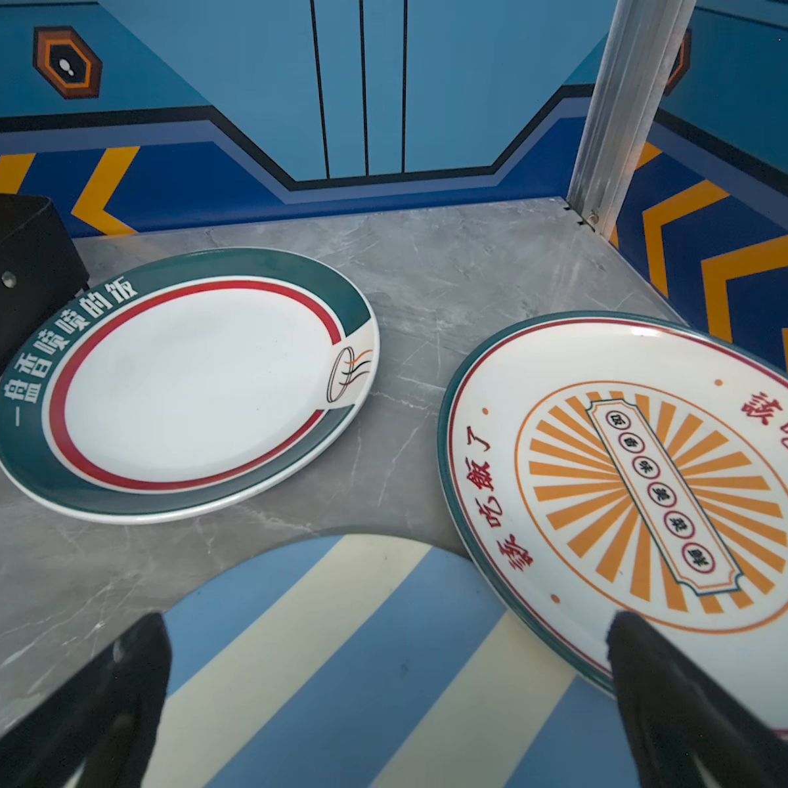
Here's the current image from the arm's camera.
the pale plate at [190, 381] L/R ... left
the pale plate at [190, 381] distance along gripper axis ... 6.5 inches
